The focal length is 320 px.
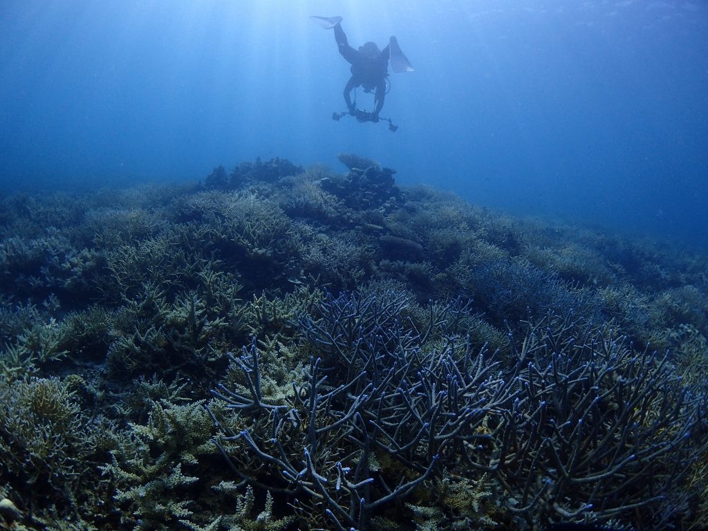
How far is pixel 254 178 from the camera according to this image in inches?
564

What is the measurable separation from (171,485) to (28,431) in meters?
1.22

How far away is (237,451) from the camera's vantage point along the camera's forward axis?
2.54 m

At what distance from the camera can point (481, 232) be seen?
1052cm

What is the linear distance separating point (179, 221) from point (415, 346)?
7.75m

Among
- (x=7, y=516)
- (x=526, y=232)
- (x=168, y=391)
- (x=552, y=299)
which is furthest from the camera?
(x=526, y=232)

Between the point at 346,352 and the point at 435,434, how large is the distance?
4.35 ft

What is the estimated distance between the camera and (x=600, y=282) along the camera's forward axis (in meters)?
9.55

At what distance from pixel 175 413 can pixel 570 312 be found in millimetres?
4574

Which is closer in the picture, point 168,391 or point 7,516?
point 7,516

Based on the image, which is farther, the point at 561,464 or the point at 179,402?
the point at 179,402

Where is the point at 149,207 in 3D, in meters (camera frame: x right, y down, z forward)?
(-7.31, -2.09, 11.43)

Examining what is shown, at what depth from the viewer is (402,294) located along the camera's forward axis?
205 inches

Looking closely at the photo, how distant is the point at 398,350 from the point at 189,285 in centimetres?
429

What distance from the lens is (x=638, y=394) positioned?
2521 millimetres

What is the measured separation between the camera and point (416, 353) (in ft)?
9.75

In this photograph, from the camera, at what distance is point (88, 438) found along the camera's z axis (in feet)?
8.57

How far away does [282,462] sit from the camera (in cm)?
211

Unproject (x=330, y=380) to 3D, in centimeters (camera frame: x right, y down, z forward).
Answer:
(-25, 119, 330)

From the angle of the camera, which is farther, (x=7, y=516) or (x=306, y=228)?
(x=306, y=228)

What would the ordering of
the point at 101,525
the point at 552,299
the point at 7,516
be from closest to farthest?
the point at 7,516 < the point at 101,525 < the point at 552,299

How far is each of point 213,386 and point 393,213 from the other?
8365mm

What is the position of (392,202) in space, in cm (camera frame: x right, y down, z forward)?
(140, -231, 1165)
